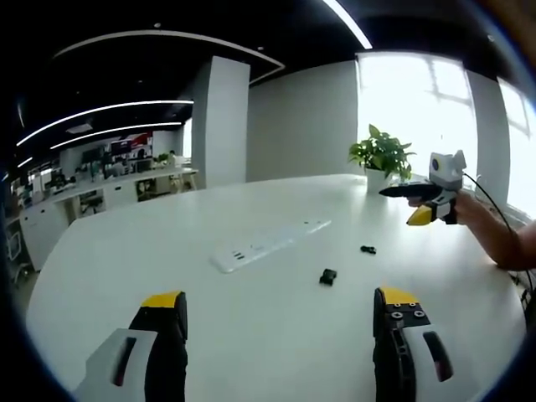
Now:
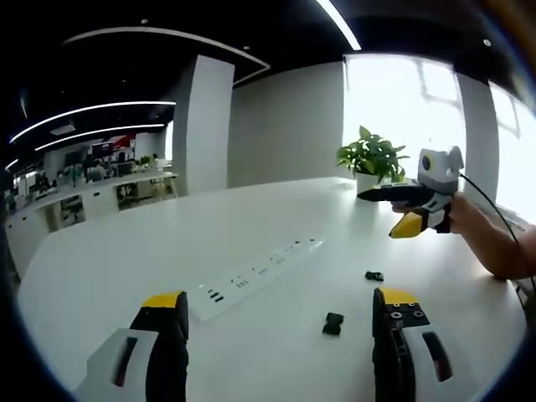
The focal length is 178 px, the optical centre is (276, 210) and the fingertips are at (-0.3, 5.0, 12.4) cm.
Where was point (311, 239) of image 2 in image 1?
[318, 221]
